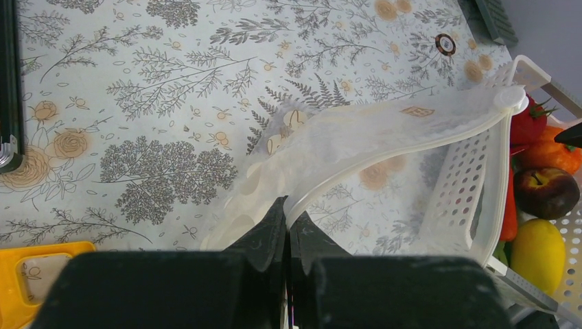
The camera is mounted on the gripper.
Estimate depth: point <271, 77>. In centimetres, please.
I'd say 36.5 cm.
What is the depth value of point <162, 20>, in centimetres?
Its depth is about 33.5 cm.
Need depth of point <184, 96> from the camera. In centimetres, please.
That's 32.4 cm.
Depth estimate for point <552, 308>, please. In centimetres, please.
That's 32.1 cm.
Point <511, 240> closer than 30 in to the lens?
Yes.
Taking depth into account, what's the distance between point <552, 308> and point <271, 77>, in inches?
I get 16.2 in.
